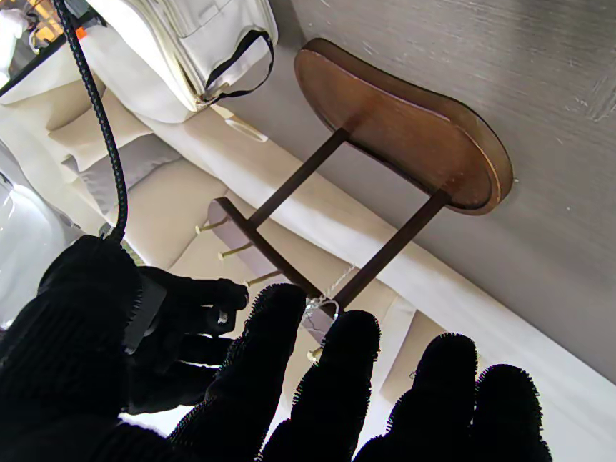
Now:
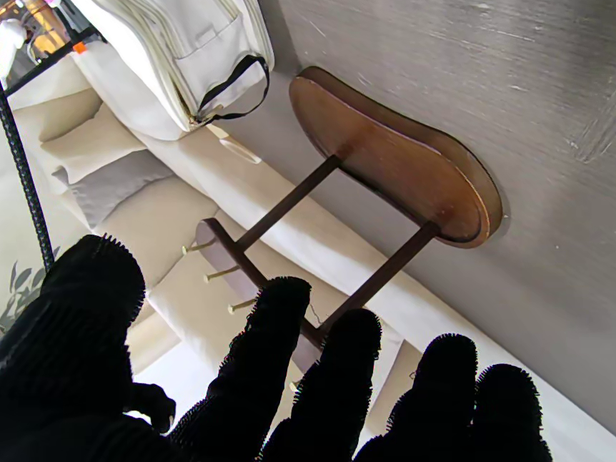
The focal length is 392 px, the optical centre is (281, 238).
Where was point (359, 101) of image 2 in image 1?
[365, 72]
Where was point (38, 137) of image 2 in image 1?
[46, 127]
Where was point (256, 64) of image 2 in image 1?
[259, 38]
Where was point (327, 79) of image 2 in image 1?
[332, 51]
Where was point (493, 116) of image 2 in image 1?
[501, 79]
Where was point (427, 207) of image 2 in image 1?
[437, 176]
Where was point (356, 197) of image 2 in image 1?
[365, 170]
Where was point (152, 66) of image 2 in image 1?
[157, 46]
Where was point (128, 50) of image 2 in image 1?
[131, 31]
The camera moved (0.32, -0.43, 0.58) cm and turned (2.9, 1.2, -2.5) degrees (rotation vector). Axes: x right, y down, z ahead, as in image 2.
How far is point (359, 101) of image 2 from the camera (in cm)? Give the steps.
Same point in image 1: (365, 72)
Lens distortion: small
With the camera's turn undone = (365, 72) rotated by (-2.9, -1.2, 2.5) degrees = (361, 99)
Disparity in x = 361 − 359 = 2 px, too small to triangulate
Depth ≈ 31.4 cm
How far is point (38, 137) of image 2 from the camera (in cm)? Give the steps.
Same point in image 1: (46, 127)
Lens distortion: small
With the camera's turn undone = (46, 127) rotated by (-2.9, -1.2, 2.5) degrees = (43, 137)
Disparity in x = 43 − 38 = 5 px, too small to triangulate
Depth ≈ 72.1 cm
